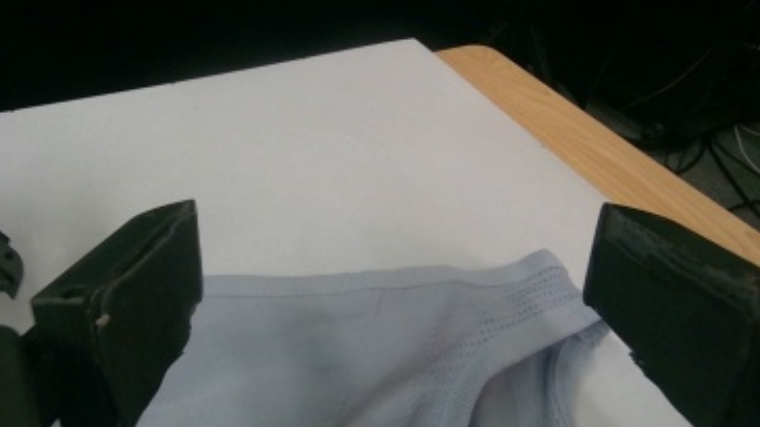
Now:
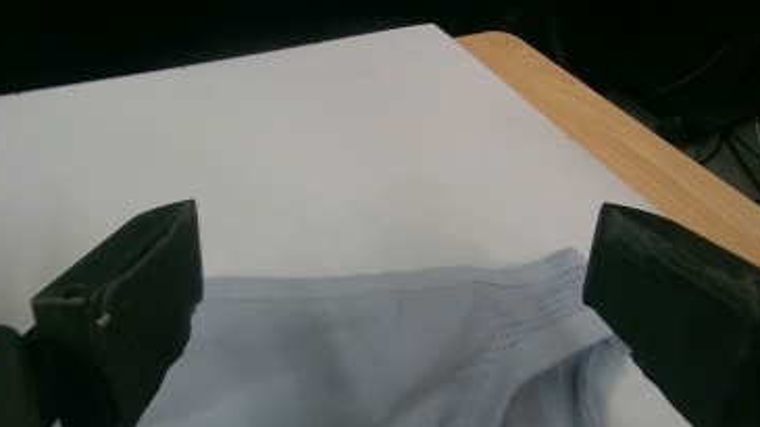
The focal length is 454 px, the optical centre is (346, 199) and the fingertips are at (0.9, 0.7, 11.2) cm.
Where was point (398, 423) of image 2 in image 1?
[374, 409]
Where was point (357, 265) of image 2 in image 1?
[342, 266]
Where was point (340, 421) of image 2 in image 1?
[318, 404]
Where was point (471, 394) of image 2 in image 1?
[446, 385]
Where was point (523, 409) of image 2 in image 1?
[497, 399]
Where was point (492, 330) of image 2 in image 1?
[466, 326]
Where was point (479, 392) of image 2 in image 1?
[454, 383]
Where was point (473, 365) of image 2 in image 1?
[448, 358]
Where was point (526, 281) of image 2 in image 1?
[501, 281]
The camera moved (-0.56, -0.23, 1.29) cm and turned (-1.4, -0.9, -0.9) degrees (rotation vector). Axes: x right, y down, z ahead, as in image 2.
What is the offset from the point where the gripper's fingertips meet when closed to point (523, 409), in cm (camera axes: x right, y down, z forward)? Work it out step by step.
Same point in image 1: (497, 399)
Lens distortion: small
Without the rotation = (497, 399) rotated by (1.4, 0.9, 0.9) degrees = (500, 389)
Disparity in x = 500 - 523 = -23 px
Pixels from centre = 500 - 346 = 154 px
Depth = (focal length × move right - pixels from centre × move ahead) / disparity = (454 × (-0.56) - 154 × 1.29) / (-23) = (-254.24 - 198.66) / (-23) = -452.9 / (-23) = 19.7 cm
Right of the camera = (x - centre x) × depth / focal length = (523 - 346) × 19.7 / 454 = 7.7 cm
Down from the camera = (y - centre y) × depth / focal length = (409 - 199) × 19.7 / 454 = 9.1 cm
From the fingertips = (right, down, depth) - fingertips = (7.7, 9.1, 19.7) - (0.9, 0.7, 11.2) = (6.8, 8.4, 8.5) cm
Between the fingers? no
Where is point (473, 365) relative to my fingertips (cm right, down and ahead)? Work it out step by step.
Same point in image 1: (448, 358)
Lens distortion: small
Without the rotation = (448, 358) rotated by (1.4, 0.9, 0.9) degrees = (452, 348)
Disparity in x = 452 - 473 = -21 px
Pixels from centre = 452 - 346 = 106 px
Depth = (focal length × move right - pixels from centre × move ahead) / disparity = (454 × (-0.56) - 106 × 1.29) / (-21) = (-254.24 - 136.74) / (-21) = -390.98 / (-21) = 18.6 cm
Right of the camera = (x - centre x) × depth / focal length = (473 - 346) × 18.6 / 454 = 5.2 cm
Down from the camera = (y - centre y) × depth / focal length = (365 - 199) × 18.6 / 454 = 6.8 cm
From the fingertips = (right, down, depth) - fingertips = (5.2, 6.8, 18.6) - (0.9, 0.7, 11.2) = (4.3, 6.1, 7.4) cm
Between the fingers? no
